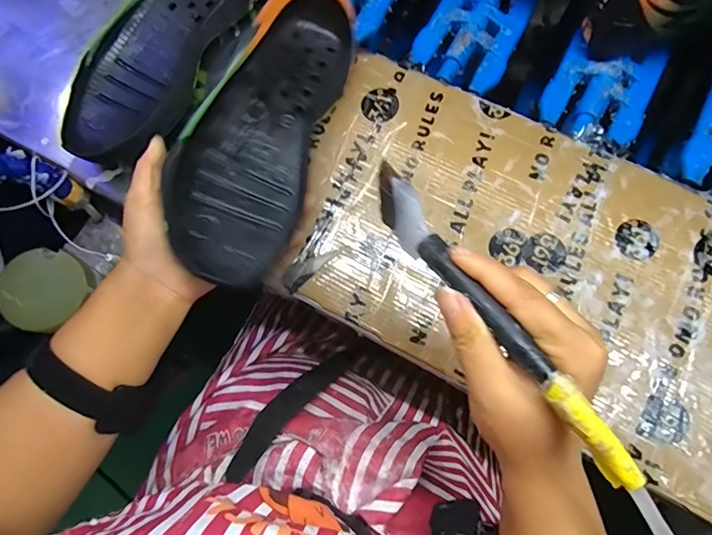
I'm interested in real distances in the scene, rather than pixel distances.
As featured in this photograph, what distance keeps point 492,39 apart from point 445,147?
0.16m

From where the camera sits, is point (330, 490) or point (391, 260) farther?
point (391, 260)

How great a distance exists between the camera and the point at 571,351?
201 mm

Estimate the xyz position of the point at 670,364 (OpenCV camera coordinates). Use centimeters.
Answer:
(24.1, 7.4, 34.8)

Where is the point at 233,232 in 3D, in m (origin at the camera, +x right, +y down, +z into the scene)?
(-0.089, -0.025, 0.329)

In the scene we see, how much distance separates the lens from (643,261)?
0.37 meters

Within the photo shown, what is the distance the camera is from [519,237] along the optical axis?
38.0 cm

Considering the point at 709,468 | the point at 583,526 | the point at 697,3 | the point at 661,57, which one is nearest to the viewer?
the point at 583,526

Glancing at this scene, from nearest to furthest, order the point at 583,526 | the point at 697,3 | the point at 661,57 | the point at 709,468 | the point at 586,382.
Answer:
the point at 586,382 → the point at 583,526 → the point at 709,468 → the point at 697,3 → the point at 661,57

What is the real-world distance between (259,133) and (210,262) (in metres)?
0.12

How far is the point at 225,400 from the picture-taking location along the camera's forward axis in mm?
429

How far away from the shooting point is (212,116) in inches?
14.12

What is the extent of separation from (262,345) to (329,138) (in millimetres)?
222

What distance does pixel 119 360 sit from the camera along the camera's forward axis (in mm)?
313

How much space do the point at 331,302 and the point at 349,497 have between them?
149 mm

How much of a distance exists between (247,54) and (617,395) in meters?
0.41

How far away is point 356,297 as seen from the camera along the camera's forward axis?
0.38 metres

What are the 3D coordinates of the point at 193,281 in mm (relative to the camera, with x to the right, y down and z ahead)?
(-115, 10, 321)

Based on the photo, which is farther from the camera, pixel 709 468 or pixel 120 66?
pixel 120 66

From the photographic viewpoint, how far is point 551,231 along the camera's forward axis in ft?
1.24

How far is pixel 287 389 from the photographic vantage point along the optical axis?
408mm

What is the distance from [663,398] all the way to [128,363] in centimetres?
39.4
